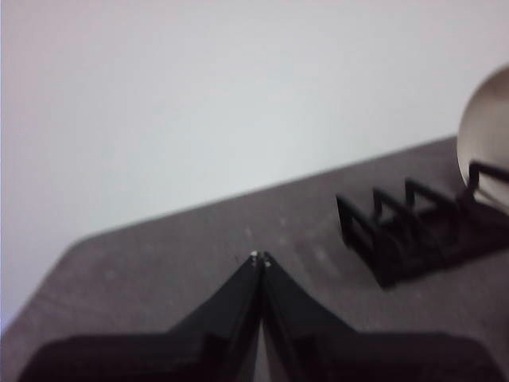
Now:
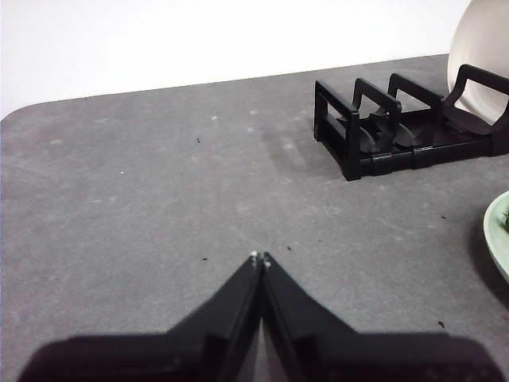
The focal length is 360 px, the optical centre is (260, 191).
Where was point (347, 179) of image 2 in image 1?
[382, 287]
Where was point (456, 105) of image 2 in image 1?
[475, 197]
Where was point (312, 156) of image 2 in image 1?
[345, 264]
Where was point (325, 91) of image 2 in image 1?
[347, 207]
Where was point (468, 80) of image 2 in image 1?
[481, 173]
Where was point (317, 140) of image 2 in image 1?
[347, 247]
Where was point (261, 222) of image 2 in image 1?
hidden
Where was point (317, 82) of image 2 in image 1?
[338, 198]
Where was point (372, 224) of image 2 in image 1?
hidden
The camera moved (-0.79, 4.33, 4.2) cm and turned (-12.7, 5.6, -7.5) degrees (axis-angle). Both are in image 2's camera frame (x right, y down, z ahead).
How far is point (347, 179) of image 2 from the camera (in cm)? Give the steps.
Same point in image 1: (382, 287)
Lens distortion: small
Corrected for the turn = (382, 287) rotated by (12.7, -5.6, 7.5) degrees = (333, 216)
Shift in y = 216 - 179 = 37 px
Pixels from centre = 216 - 191 = 25 px
Depth = (focal length * move down - pixels from centre * move ahead) / shift = (360 * 4.33 - 25 * 4.2) / 37 = (1558.8 - 105) / 37 = 1453.8 / 37 = 39.3 cm
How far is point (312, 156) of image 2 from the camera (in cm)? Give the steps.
Same point in image 1: (345, 264)
Lens distortion: small
Corrected for the turn = (345, 264) rotated by (12.7, -5.6, 7.5) degrees = (302, 191)
Shift in y = 191 - 156 = 35 px
Pixels from centre = 191 - 191 = 0 px
Depth = (focal length * move down - pixels from centre * move ahead) / shift = (360 * 4.33 - 0 * 4.2) / 35 = (1558.8 - 0) / 35 = 1558.8 / 35 = 44.5 cm
